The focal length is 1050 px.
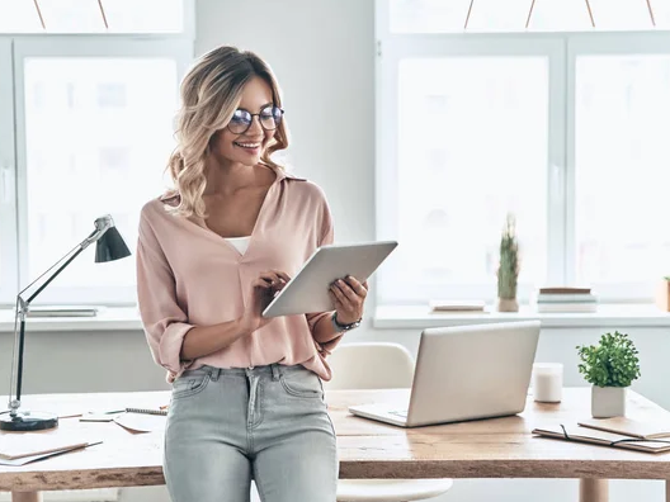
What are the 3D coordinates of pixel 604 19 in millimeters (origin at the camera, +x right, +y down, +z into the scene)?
(1090, -936, 4269)

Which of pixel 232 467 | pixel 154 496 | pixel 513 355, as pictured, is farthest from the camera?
pixel 154 496

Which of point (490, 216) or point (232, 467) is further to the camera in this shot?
point (490, 216)

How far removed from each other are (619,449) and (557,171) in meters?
2.07

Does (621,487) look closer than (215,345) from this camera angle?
No

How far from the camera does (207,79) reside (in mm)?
2406

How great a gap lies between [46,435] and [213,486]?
1.74 ft

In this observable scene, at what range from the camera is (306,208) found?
2492 mm

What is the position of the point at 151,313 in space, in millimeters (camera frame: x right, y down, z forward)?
(-423, 145, 2422)

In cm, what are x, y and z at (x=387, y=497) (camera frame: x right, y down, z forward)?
(15, 70, 299)

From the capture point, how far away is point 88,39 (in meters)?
4.05

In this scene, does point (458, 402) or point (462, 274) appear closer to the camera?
point (458, 402)

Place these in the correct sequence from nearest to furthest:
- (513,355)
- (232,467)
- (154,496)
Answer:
(232,467)
(513,355)
(154,496)

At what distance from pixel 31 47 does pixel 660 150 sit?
254 cm

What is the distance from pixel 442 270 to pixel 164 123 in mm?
1261

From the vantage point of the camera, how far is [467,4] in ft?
14.0

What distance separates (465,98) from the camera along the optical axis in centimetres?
427

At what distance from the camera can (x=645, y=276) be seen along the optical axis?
4302 millimetres

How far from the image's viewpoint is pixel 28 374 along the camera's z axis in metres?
3.88

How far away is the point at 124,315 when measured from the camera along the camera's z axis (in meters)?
3.96

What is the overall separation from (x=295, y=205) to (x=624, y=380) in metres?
0.90

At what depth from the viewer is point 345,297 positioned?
227 cm

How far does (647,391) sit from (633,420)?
1.55 meters
